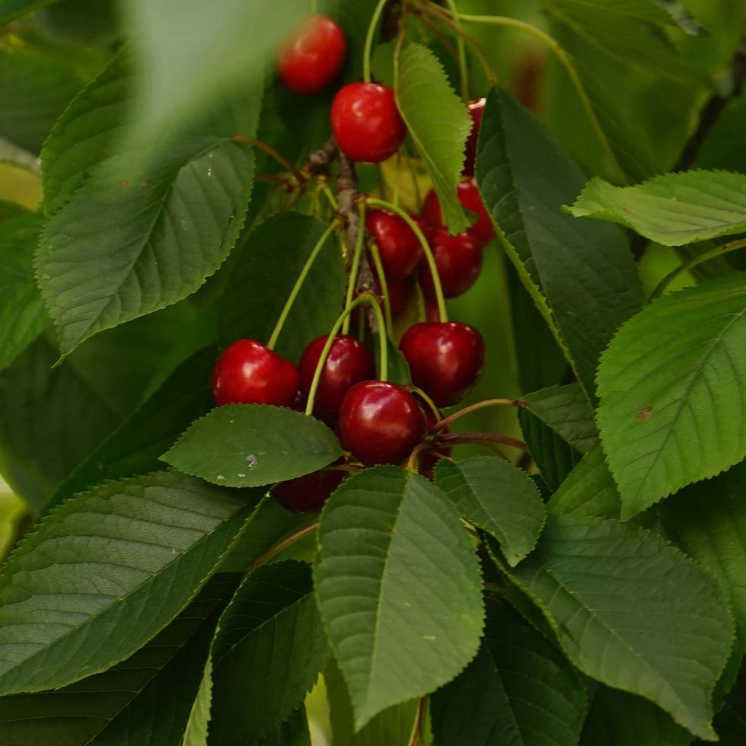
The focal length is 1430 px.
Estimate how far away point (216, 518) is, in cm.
34.9
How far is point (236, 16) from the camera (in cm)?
18.6
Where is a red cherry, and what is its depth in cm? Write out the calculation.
Location: (253, 376)
Edge pixels: (212, 370), (298, 383)
Size in pixels = √((298 - 212)² + (383 - 370)²) = 87 px
True size ≈ 2.3 cm
Depth = focal length · true size / size in pixels = 1430 · 2.3 / 87 = 37.8 cm
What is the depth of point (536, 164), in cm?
41.5
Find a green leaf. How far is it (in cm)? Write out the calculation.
Location: (552, 239)
Edge pixels: (490, 95), (593, 392)
Size in pixels = √((593 - 490)² + (392 - 95)²) = 314 px
True size ≈ 8.7 cm
Depth = focal length · true size / size in pixels = 1430 · 8.7 / 314 = 39.6 cm
